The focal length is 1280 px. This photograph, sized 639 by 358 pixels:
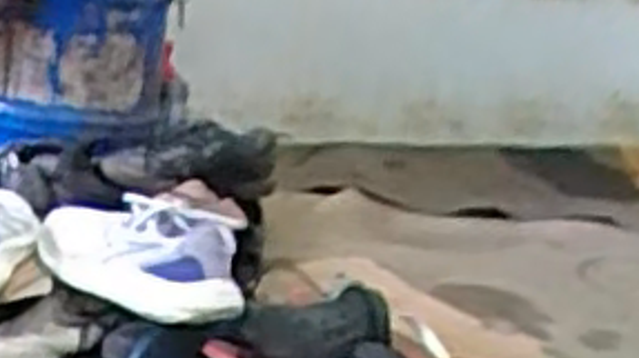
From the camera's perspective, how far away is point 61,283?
1.285m

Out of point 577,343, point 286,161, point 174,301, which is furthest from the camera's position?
point 286,161

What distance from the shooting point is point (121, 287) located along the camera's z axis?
4.107 ft

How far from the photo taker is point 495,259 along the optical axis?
6.250ft

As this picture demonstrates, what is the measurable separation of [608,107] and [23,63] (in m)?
1.380

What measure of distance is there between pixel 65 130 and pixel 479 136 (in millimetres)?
911

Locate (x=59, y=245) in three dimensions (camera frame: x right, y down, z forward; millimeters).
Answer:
(-271, 70, 1315)

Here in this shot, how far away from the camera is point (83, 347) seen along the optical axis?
127.5 centimetres

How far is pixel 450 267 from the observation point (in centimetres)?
185.3

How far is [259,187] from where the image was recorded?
67.37 inches

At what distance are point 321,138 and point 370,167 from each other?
10.3cm

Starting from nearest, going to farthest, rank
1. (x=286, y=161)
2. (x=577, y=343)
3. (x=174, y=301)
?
(x=174, y=301)
(x=577, y=343)
(x=286, y=161)

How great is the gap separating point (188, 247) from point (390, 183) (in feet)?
3.478

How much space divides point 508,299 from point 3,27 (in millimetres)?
804

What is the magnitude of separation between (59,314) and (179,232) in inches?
6.60

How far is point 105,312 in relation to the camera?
126.4 cm

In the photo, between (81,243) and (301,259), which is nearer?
(81,243)

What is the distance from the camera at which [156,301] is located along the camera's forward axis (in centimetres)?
123.2

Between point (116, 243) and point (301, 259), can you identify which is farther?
point (301, 259)

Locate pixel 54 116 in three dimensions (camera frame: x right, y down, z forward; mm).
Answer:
(-370, -88, 1767)

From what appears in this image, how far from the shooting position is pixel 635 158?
259.9 centimetres

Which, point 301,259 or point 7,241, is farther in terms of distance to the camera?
point 301,259

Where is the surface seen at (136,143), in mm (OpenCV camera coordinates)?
(-249, -49, 1735)
